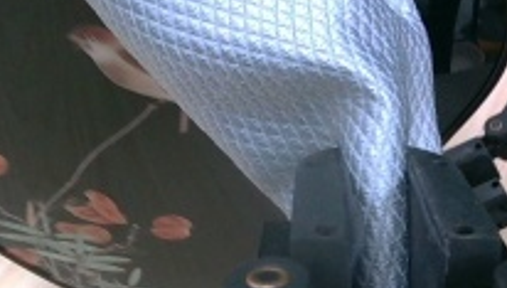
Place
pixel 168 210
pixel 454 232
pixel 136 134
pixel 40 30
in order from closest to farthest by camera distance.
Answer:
pixel 454 232
pixel 40 30
pixel 136 134
pixel 168 210

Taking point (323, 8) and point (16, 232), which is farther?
point (16, 232)

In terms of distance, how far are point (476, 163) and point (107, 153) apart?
134 mm

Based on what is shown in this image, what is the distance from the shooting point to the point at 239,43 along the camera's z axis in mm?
92

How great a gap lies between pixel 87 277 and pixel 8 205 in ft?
0.19

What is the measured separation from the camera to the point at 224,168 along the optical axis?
183 millimetres

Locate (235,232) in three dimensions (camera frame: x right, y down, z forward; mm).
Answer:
(-7, 35, 215)

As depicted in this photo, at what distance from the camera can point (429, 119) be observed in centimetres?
10.2

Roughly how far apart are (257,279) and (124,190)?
13.7 centimetres

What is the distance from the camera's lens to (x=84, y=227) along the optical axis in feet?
0.72

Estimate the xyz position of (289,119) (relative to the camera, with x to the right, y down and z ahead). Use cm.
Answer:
(0.7, -0.4, 9.7)

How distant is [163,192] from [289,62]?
0.389ft

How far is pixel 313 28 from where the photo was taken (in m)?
0.09

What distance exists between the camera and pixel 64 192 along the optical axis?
0.20 meters

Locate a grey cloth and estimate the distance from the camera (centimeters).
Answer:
[291, 50], 8.8 centimeters

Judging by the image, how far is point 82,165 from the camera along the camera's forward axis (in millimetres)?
189

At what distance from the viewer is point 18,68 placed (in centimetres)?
15.8

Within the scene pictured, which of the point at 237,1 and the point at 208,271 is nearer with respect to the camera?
the point at 237,1
